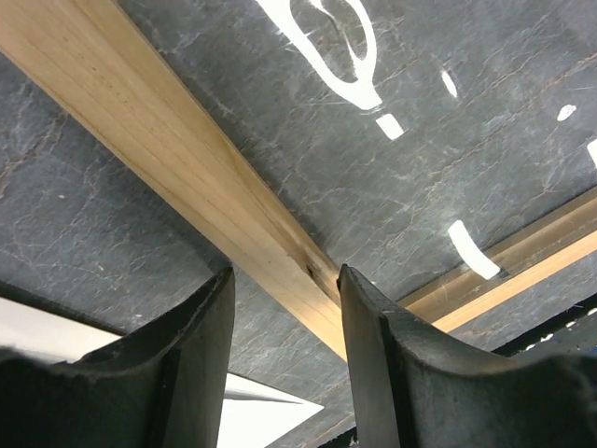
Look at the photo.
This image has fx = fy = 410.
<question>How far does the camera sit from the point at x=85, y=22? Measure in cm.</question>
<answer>About 8.2 centimetres</answer>
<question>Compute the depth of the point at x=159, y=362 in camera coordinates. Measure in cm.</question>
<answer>About 6.8 centimetres</answer>
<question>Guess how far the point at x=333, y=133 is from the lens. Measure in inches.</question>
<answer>About 4.9 inches</answer>
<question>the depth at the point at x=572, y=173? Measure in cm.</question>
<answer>About 16.8 centimetres</answer>
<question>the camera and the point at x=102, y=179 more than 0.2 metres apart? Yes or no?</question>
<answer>No</answer>
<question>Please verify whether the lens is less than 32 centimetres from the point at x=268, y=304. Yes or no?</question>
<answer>Yes</answer>
